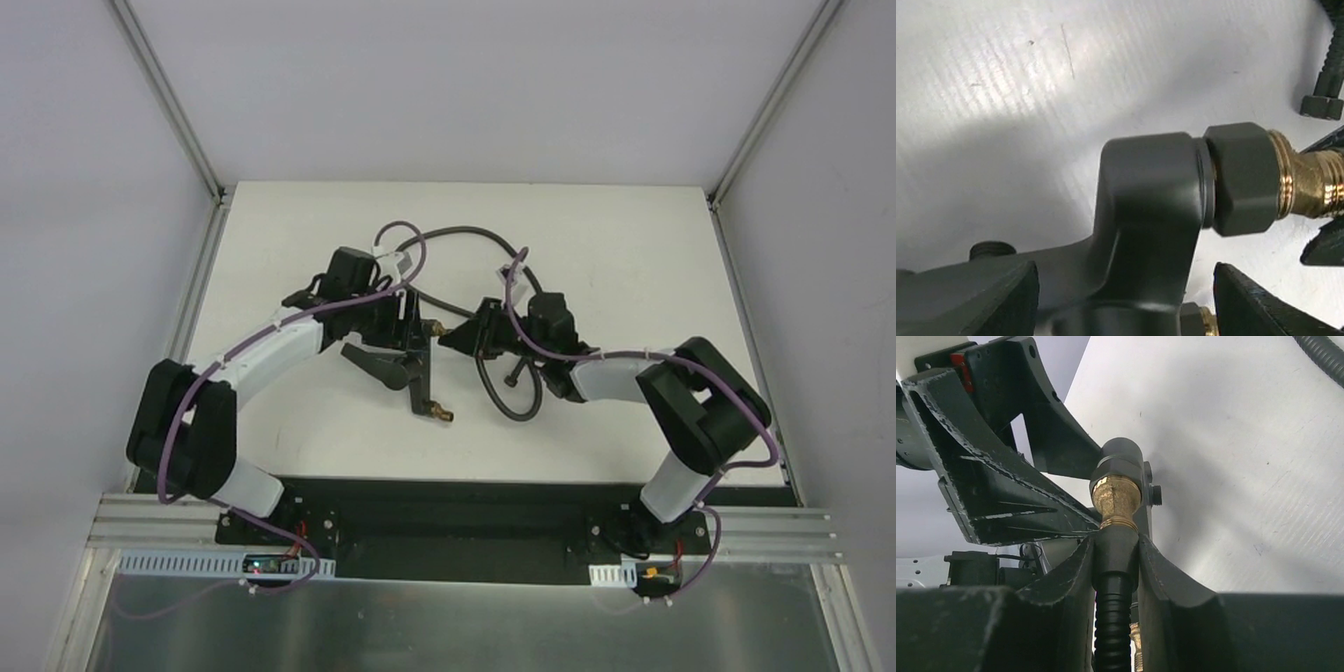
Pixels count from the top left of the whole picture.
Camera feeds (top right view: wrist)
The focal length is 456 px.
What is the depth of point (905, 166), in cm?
19.1
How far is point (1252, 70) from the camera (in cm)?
26.2
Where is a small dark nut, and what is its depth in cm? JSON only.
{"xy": [1322, 106], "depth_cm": 27.4}
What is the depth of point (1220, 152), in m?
0.121
